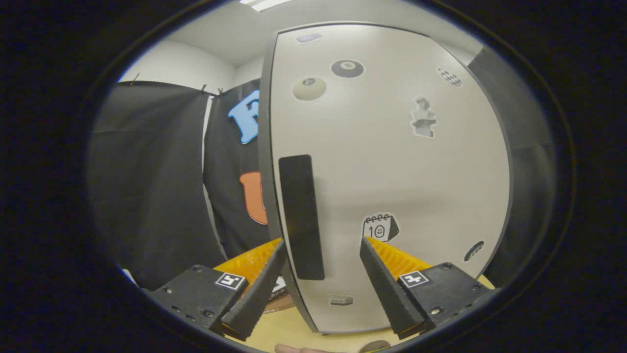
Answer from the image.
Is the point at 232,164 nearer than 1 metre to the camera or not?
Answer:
yes
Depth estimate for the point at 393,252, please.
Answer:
It's about 0.104 metres away.
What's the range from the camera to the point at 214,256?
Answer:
Roughly 0.622 metres.
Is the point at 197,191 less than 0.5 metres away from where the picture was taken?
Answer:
no
